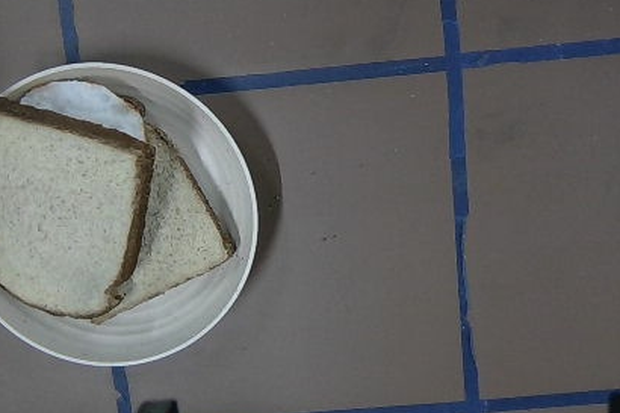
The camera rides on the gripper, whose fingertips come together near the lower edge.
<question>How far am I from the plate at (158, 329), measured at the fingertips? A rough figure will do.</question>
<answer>35cm</answer>
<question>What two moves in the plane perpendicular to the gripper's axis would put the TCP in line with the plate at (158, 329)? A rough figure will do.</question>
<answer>13cm left, 9cm down</answer>
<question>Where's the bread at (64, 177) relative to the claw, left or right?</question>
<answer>left</answer>
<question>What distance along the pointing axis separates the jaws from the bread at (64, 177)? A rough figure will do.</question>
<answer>27cm</answer>
